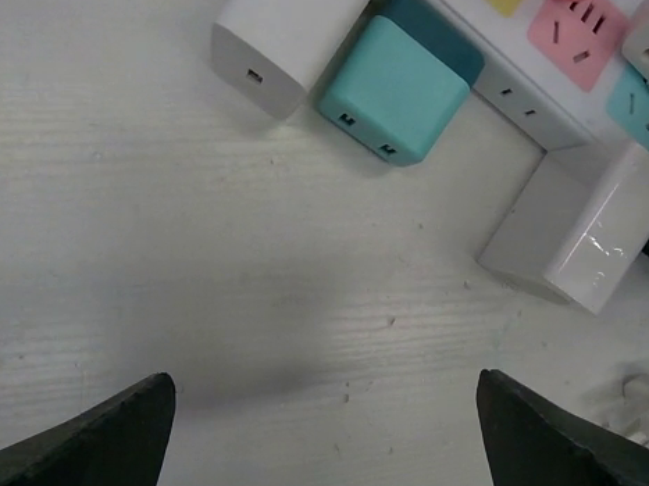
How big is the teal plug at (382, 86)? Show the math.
Physical size ≈ 4.0 cm
Endpoints: (346, 60), (442, 129)
Apparent size = √((442 − 346)² + (129 − 60)²) = 118 px
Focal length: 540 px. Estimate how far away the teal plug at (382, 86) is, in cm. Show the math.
Distance from the camera = focal length × physical size / apparent size = 540 × 4.0 / 118 = 18.3 cm
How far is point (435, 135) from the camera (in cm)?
18.8
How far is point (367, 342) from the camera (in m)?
0.220
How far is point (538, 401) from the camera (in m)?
0.116
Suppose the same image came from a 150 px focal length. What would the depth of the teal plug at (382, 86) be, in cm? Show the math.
Distance from the camera = focal length × physical size / apparent size = 150 × 4.0 / 118 = 5.1 cm
